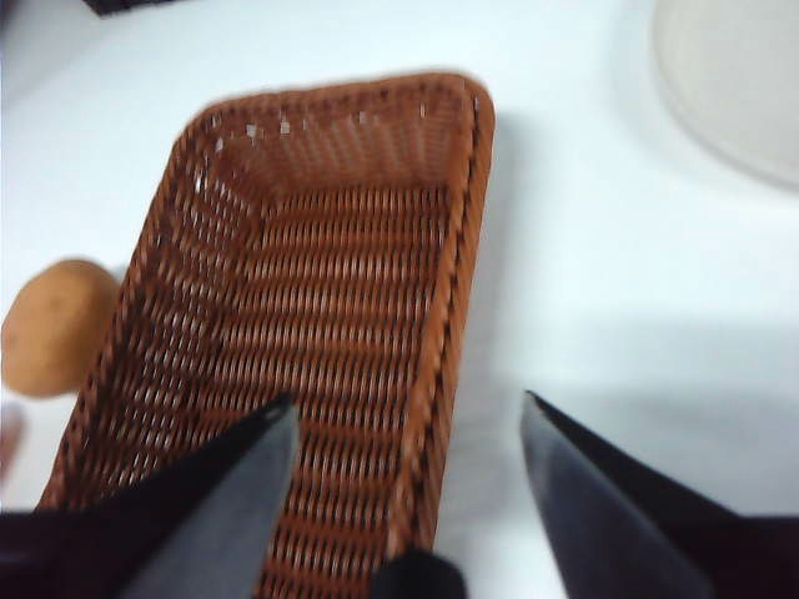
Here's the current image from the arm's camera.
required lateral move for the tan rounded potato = left
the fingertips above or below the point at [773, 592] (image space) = above
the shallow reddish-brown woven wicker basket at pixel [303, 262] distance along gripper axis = 227 mm
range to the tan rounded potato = 328 mm
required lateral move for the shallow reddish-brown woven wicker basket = left
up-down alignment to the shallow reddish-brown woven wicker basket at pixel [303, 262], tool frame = down: 33 mm
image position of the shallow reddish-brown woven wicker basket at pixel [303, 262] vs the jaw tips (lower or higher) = higher
